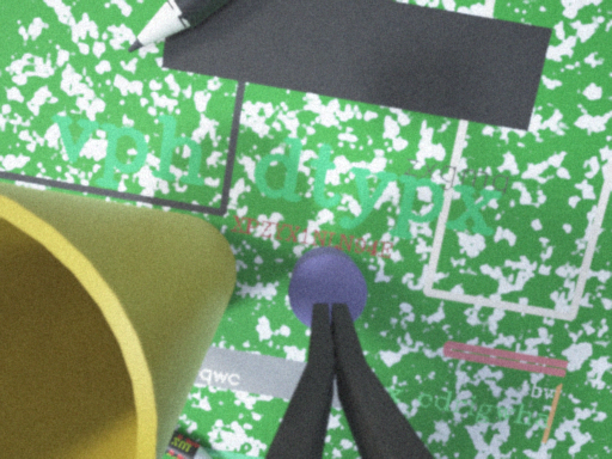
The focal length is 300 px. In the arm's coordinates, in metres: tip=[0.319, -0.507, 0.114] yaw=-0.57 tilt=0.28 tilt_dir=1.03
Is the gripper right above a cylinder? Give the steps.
Cylinder: pixel (325, 283)
Going straight down, the gripper lands at: (326, 300)
Gap right in the image ≈ -0.001 m
Gap up in the image ≈ 0.007 m
Image right, in the arm's axes = (cos(yaw), sin(yaw)) = (cos(-0.57), sin(-0.57)) = (0.842, -0.540)
Image up, in the arm's axes = (-sin(yaw), cos(yaw)) = (0.540, 0.842)
Move = gap right * image right + gap up * image up = -0.001 * (0.842, -0.540) + 0.007 * (0.540, 0.842) = (0.003, 0.006) m
New position = tip + move = (0.319, -0.507) + (0.003, 0.006) = (0.322, -0.501) m
Distance to move = sqrt(0.003^2 + 0.006^2) = 0.007 m
Lined up (within 0.02 m)? 0.007 < 0.02, so yes
